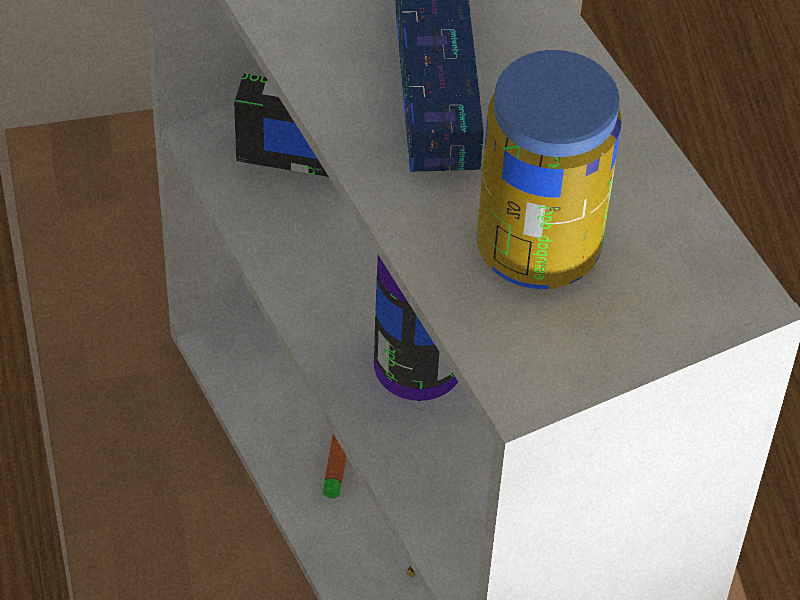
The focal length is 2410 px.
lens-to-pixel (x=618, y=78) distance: 153 cm
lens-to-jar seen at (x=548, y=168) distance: 133 cm
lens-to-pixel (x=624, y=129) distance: 151 cm
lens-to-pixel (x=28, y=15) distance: 211 cm
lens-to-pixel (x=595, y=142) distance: 133 cm
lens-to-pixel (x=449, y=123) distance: 146 cm
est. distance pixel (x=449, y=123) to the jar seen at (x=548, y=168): 14 cm
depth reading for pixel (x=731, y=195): 337 cm
